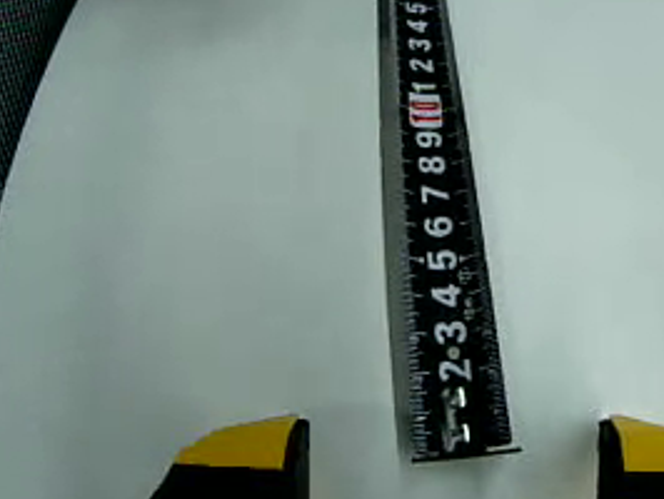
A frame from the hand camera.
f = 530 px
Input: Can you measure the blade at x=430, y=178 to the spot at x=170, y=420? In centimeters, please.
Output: 10.9
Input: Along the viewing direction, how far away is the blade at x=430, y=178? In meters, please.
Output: 0.155
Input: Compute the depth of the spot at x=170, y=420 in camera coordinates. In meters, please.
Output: 0.153
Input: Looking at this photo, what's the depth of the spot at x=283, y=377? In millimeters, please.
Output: 151
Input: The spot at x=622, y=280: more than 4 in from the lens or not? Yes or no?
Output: Yes
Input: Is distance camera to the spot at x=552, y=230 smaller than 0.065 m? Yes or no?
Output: No
